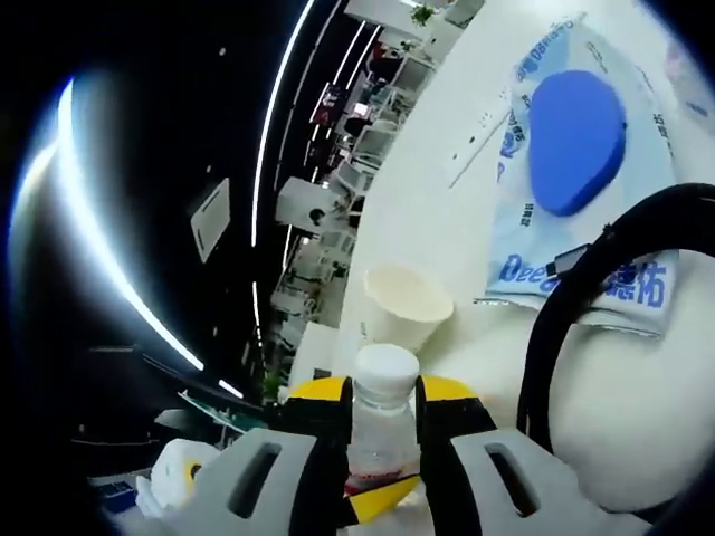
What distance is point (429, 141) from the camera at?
38.1 cm
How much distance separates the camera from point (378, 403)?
11.0 cm
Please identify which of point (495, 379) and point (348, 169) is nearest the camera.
point (495, 379)
